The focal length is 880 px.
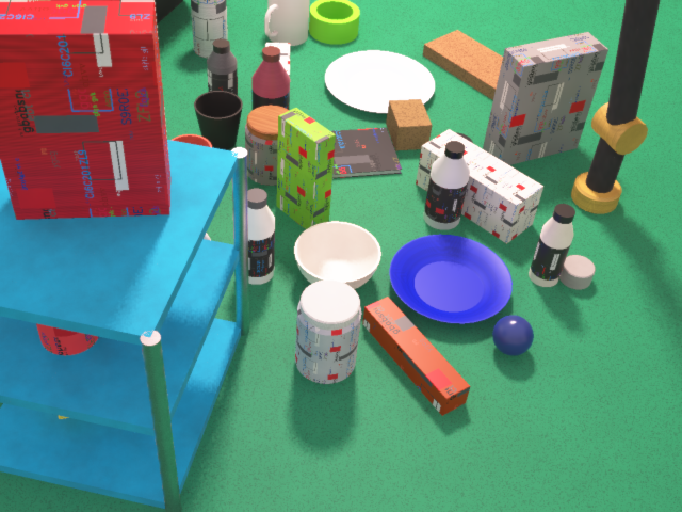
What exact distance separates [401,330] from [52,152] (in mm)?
546

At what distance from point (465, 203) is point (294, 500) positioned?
59.1cm

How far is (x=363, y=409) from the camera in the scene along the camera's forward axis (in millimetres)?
1157

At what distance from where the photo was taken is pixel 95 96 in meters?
0.820

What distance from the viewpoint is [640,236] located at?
1.438m

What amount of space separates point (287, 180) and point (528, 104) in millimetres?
428

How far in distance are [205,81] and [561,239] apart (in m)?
0.768

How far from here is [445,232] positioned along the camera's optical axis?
4.640 ft

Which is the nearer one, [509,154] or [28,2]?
[28,2]

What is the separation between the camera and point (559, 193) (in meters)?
1.502

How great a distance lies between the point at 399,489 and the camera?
1076mm

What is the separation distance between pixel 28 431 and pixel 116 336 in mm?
344

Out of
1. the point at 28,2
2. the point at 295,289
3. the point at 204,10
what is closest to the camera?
the point at 28,2

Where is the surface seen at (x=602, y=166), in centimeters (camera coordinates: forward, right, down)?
(142.1, 42.4, -14.4)

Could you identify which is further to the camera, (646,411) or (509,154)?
(509,154)

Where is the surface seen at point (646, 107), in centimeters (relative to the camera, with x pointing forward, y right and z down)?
(170.8, 59.5, -29.0)

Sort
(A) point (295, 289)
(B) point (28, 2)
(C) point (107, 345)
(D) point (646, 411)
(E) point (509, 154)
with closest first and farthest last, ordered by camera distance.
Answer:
(B) point (28, 2) → (C) point (107, 345) → (D) point (646, 411) → (A) point (295, 289) → (E) point (509, 154)

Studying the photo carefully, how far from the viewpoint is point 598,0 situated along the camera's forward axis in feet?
6.580

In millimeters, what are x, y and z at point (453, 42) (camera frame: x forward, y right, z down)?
(1781, 228, -434)

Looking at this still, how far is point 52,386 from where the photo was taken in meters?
0.950

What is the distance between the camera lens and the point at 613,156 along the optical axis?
1401 mm

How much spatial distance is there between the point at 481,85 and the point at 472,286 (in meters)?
0.532

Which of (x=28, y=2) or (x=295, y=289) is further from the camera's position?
(x=295, y=289)
